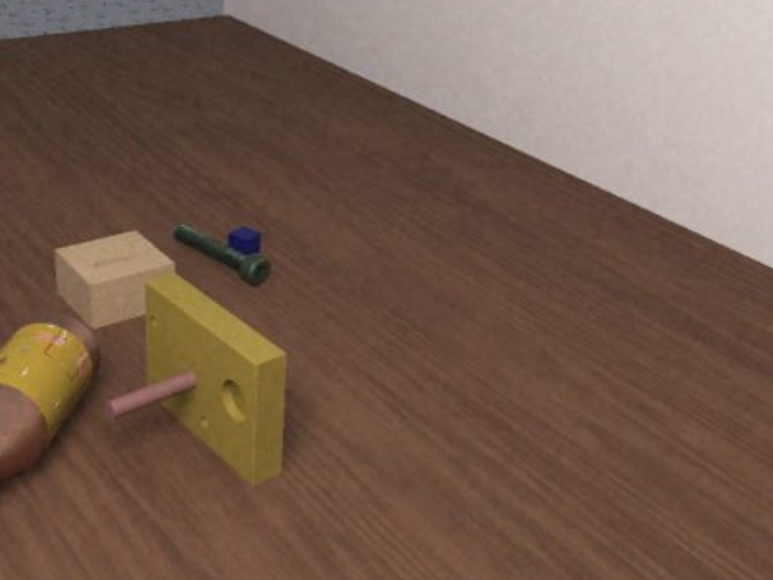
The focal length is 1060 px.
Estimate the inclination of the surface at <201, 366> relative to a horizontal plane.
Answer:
Roughly 89 degrees
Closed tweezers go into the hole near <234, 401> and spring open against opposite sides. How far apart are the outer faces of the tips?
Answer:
Roughly 2.6 cm
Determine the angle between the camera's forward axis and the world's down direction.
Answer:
Roughly 61 degrees
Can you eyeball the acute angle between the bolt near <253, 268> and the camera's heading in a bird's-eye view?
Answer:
Roughly 52 degrees
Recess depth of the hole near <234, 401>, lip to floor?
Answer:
Roughly 0.7 cm
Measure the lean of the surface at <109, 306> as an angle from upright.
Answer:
Roughly 0 degrees
